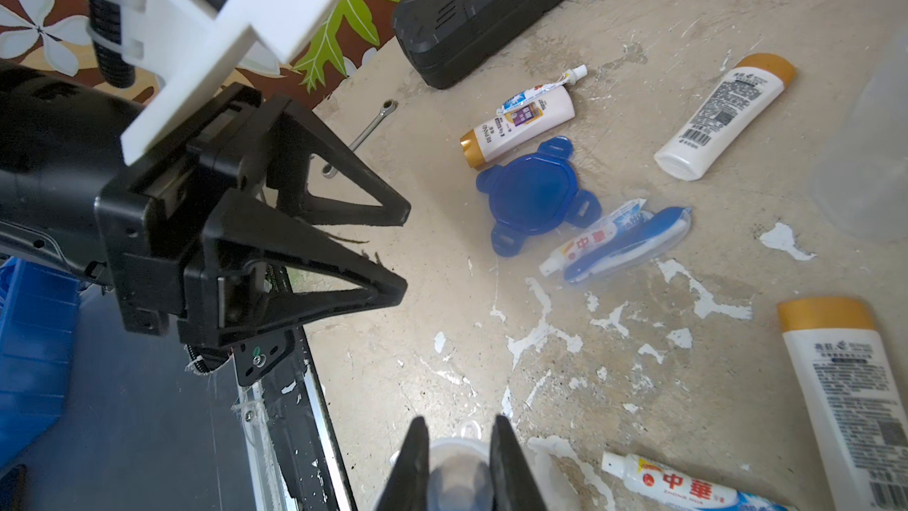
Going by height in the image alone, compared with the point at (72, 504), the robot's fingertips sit higher.
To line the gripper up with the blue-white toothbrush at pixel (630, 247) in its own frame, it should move 13.6 centimetres to the right and 4.2 centimetres down.
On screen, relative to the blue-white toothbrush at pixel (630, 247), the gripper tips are lower.
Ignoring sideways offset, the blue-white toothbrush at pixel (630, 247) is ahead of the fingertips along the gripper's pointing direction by 18.3 centimetres.
